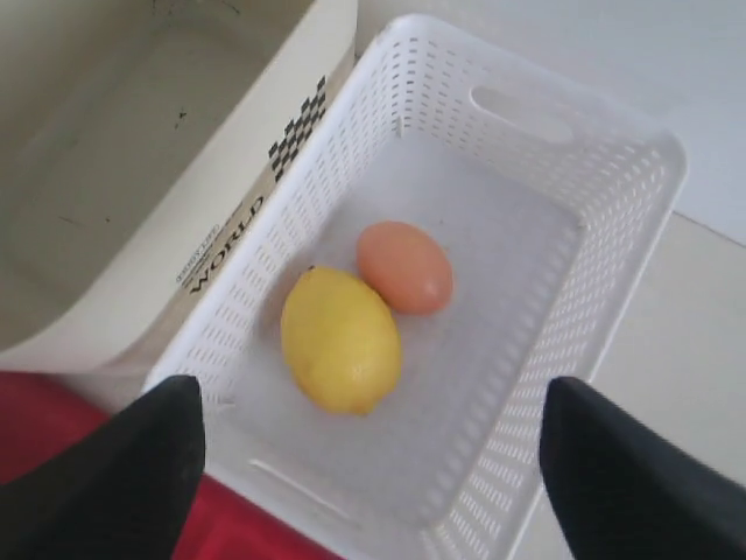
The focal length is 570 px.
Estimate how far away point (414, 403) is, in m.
0.297
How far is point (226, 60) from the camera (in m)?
0.356
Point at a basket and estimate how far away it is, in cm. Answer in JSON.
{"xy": [544, 186], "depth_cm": 31.7}
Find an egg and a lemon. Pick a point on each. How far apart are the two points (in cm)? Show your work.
Egg: pixel (402, 263), depth ~ 28.1 cm
Lemon: pixel (340, 333), depth ~ 25.6 cm
Difference across the image ~ 4.2 cm
Depth difference = 28.1 - 25.6 = 2.5 cm
Total distance = sqrt(difference across the image**2 + depth difference**2) = sqrt(4.2**2 + 2.5**2) = 4.9 cm
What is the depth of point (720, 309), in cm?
31.6
